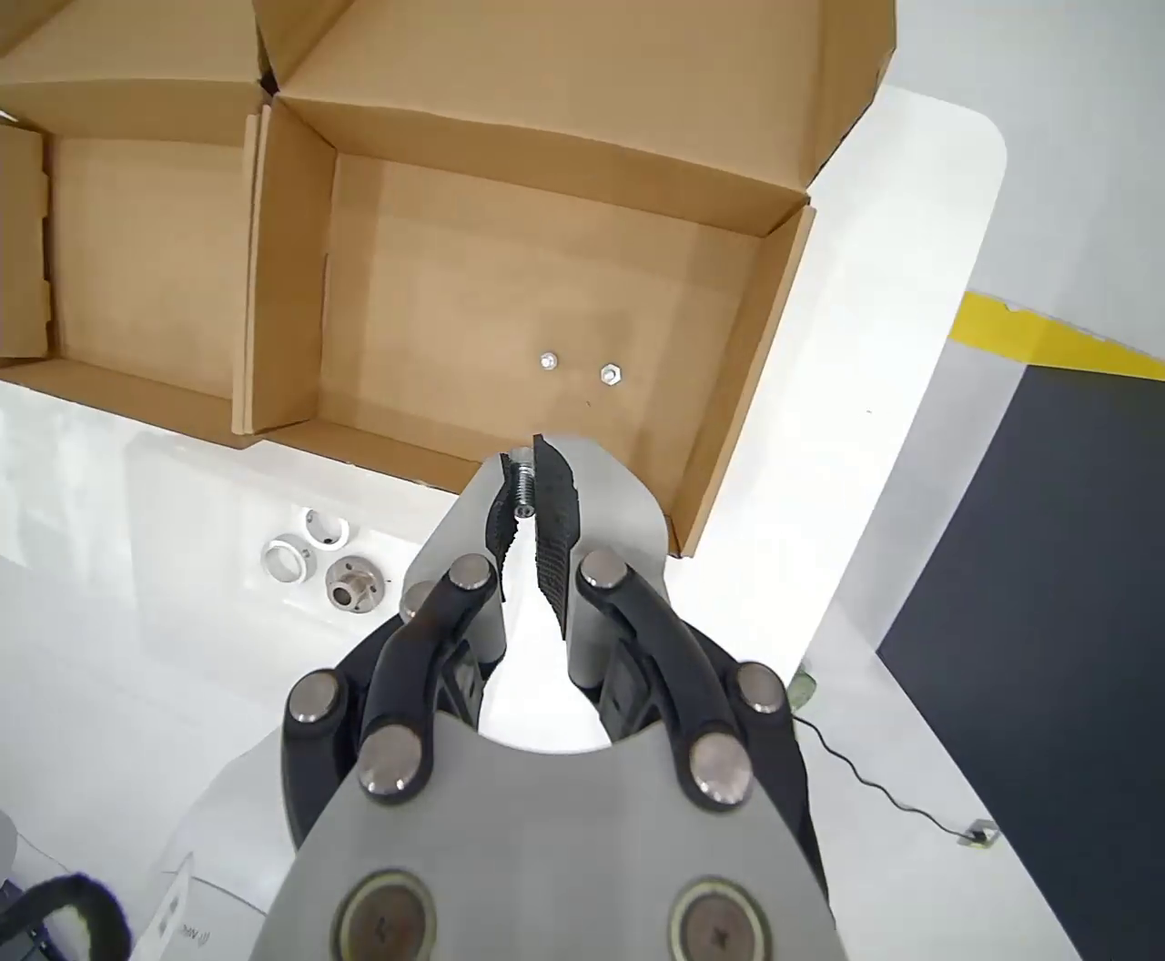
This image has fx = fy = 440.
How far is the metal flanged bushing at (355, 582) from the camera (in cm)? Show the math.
Physical span ≈ 5.0 cm
Edge pixels: (355, 555), (355, 612)
Span in pixels = 612 - 555 = 57 px
Distance from the camera = focal length · physical span / span in pixels = 440 · 5.0 / 57 = 38.6 cm
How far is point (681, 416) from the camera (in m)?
0.313
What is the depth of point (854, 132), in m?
0.254
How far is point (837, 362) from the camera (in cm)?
28.9
